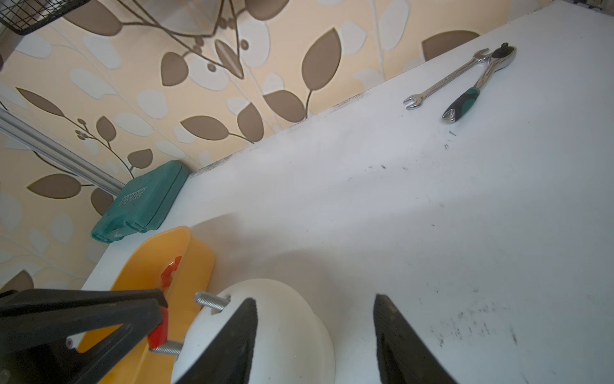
Prompt: Do I correct left or right to get aligned with the yellow tray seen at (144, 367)? Tell me briefly.
Response: That's left.

Prompt: How far is the yellow tray from where the picture was taken? Tell me briefly.
Response: About 9.1 in from the camera.

